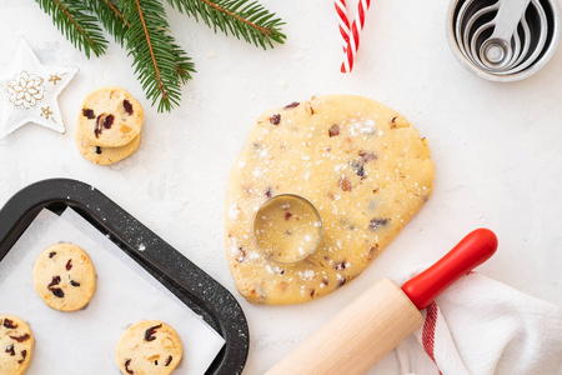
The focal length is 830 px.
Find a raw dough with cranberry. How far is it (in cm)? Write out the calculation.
Pixel: (336, 180)
Edge pixels: (236, 285), (399, 115)
Span in the image = sqrt((399 - 236)^2 + (285 - 115)^2) = 236 px
Real span ≈ 18.9 cm
Depth = focal length * real span / span in the image = 830 * 18.9 / 236 = 66.5 cm
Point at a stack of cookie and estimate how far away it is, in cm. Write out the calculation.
Pixel: (109, 125)
Edge pixels: (98, 163), (120, 88)
Span in the image = sqrt((120 - 98)^2 + (163 - 88)^2) = 78 px
Real span ≈ 6.4 cm
Depth = focal length * real span / span in the image = 830 * 6.4 / 78 = 68.1 cm
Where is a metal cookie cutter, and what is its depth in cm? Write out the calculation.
Pixel: (287, 228)
Edge pixels: (254, 240), (320, 218)
Span in the image = sqrt((320 - 254)^2 + (240 - 218)^2) = 70 px
Real span ≈ 5.6 cm
Depth = focal length * real span / span in the image = 830 * 5.6 / 70 = 66.4 cm
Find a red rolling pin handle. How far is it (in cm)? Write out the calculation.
Pixel: (451, 266)
Edge pixels: (410, 299), (493, 234)
Span in the image = sqrt((493 - 410)^2 + (299 - 234)^2) = 105 px
Real span ≈ 8.1 cm
Depth = focal length * real span / span in the image = 830 * 8.1 / 105 = 64.0 cm
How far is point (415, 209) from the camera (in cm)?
67.2
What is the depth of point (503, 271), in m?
0.684
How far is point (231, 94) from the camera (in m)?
0.691
